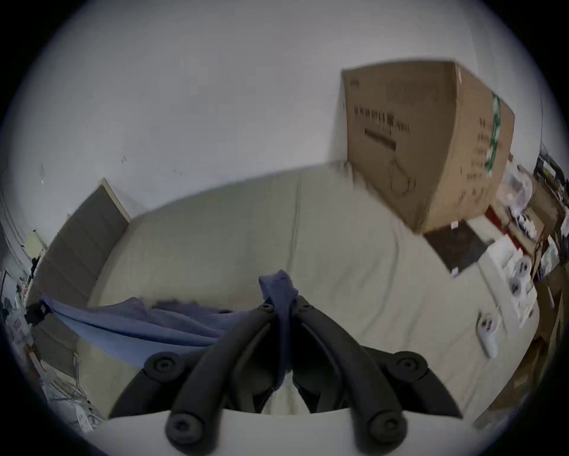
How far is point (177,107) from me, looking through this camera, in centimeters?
Point (177,107) sits 54.7 cm from the camera.
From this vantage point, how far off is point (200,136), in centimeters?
Point (200,136) is at a depth of 67.0 cm.
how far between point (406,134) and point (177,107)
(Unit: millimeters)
A straight line from point (406,134) to point (177,107) would be 914 mm long.
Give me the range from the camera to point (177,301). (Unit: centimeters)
Along the camera's viewing axis, point (177,301) is 38.0 cm out.
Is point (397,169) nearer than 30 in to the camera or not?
Yes
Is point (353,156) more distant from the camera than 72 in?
No
